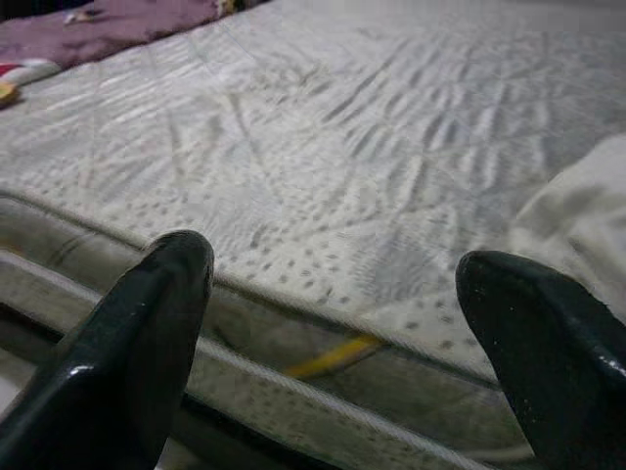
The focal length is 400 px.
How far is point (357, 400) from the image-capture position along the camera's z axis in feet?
1.016

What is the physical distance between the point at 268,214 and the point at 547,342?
34.9 centimetres

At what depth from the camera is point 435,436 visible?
29.1cm

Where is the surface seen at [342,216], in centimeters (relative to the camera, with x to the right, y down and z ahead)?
(2.8, -1.8, 39.9)

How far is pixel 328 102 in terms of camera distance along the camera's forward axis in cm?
61.5

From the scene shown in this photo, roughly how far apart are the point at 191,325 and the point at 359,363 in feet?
0.767

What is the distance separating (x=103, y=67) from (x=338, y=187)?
61.6 cm

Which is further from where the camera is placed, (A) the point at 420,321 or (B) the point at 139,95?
(B) the point at 139,95

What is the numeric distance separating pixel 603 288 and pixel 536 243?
64 millimetres

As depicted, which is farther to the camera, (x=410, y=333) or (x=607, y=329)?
(x=410, y=333)

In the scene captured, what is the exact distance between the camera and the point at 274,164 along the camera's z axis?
0.476 meters

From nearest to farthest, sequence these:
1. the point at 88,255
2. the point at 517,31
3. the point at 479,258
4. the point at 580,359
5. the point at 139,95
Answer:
the point at 580,359 < the point at 479,258 < the point at 88,255 < the point at 139,95 < the point at 517,31

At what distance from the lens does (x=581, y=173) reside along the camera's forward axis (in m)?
0.301

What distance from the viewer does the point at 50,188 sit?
45.2cm

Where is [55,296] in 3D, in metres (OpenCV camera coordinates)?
(-0.295, 0.070, 0.446)

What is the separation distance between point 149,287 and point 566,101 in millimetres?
735

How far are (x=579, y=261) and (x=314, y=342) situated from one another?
21.0 cm

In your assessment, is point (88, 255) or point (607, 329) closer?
point (607, 329)

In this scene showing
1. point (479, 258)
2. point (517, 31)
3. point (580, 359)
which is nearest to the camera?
point (580, 359)

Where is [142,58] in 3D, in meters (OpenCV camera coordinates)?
(-0.354, -0.362, 0.806)

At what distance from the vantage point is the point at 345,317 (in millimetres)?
307

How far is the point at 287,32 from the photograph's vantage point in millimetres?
936

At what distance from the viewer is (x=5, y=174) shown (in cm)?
47.6
